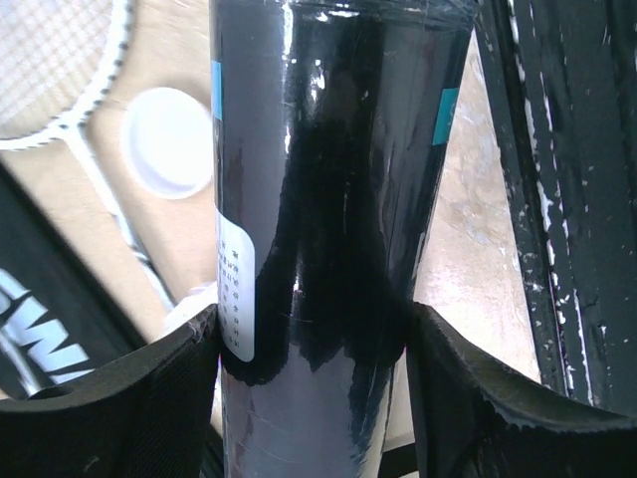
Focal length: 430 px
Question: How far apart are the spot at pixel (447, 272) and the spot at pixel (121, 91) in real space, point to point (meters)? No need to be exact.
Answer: 0.23 m

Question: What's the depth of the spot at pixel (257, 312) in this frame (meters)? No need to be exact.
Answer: 0.12 m

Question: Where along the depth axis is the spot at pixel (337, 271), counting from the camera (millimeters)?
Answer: 106 mm

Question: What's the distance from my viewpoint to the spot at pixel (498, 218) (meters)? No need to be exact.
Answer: 0.22 m

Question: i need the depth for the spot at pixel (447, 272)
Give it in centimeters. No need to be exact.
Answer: 24 cm

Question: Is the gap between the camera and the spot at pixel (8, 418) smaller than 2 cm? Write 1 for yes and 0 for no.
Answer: 0

